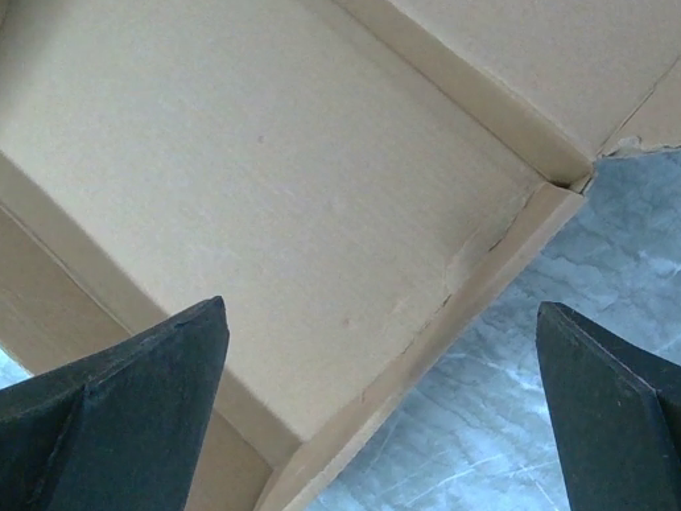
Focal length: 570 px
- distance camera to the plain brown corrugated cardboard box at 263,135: 0.251 m.
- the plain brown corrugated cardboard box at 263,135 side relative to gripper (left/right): Left.
